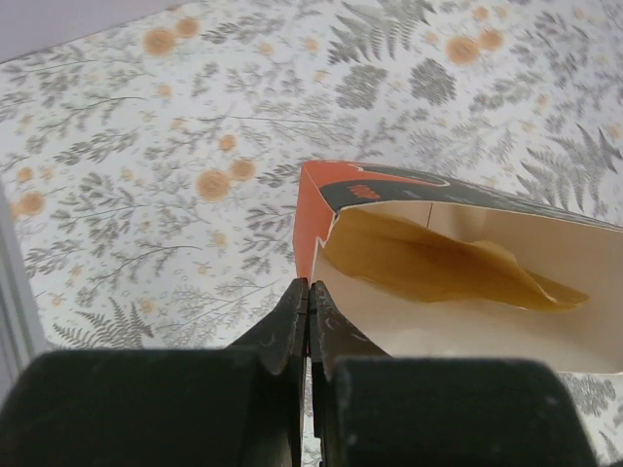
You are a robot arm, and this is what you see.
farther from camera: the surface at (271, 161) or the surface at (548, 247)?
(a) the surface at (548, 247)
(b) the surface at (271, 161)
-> b
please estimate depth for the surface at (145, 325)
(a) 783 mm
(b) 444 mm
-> b
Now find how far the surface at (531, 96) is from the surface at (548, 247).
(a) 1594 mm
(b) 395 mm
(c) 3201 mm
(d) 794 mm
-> b
